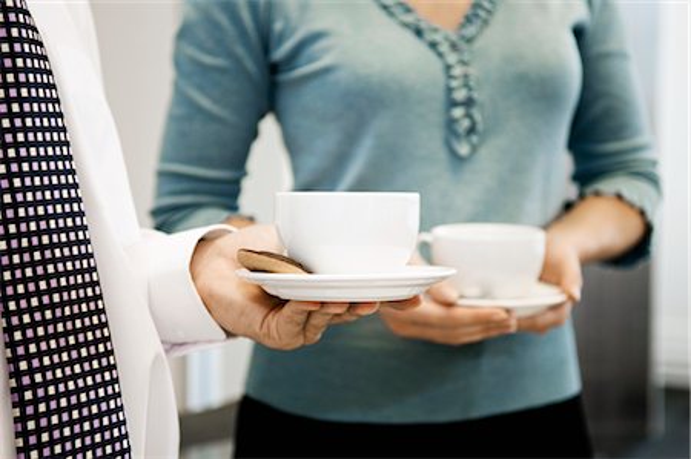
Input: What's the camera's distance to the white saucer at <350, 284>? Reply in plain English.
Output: 97.1 cm.
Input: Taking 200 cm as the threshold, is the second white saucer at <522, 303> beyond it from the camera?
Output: no
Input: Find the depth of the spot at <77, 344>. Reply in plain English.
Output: It's 94.7 cm away.
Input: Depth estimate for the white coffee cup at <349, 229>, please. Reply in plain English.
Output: Looks like 104.3 cm.
